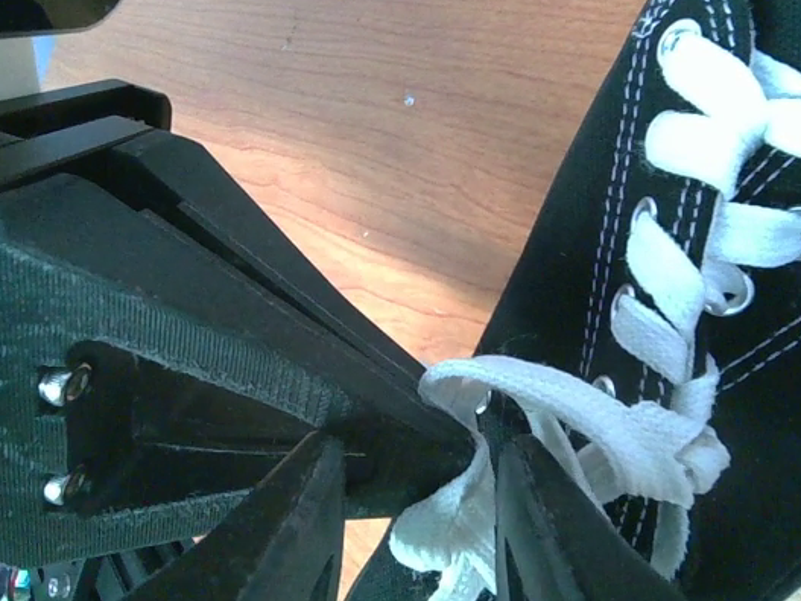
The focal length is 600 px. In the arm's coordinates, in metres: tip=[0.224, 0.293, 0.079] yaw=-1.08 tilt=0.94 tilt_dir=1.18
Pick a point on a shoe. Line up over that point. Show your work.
Shoe: pixel (698, 324)
Where the gripper would land: (426, 467)
Error right in the picture ≈ 0.035 m
Error up in the picture ≈ 0.022 m
Picture right, in the arm's axes = (cos(yaw), sin(yaw)) = (cos(-1.08), sin(-1.08)) = (0.471, -0.882)
Picture up, in the arm's axes = (-sin(yaw), cos(yaw)) = (0.882, 0.471)
Move = error right × picture right + error up × picture up = 0.035 × (0.471, -0.882) + 0.022 × (0.882, 0.471) = (0.036, -0.021) m
Goal = tip + move = (0.224, 0.293) + (0.036, -0.021) = (0.260, 0.272) m
Distance to move = √(0.036² + (-0.021)²) = 0.042 m
Lined up already (within 0.02 m)? 0.042 ≥ 0.02, so no
